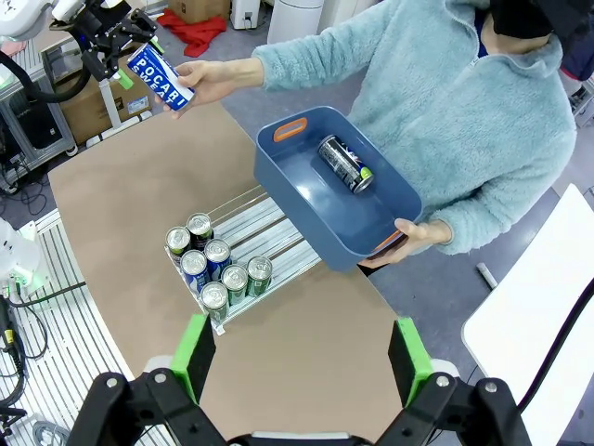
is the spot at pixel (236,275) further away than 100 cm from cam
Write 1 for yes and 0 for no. 0
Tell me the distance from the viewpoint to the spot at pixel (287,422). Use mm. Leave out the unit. 641
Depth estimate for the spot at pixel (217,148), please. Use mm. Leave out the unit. 931
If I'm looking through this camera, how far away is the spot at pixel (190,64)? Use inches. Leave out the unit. 21.2
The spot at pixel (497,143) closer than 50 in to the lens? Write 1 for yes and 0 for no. 1
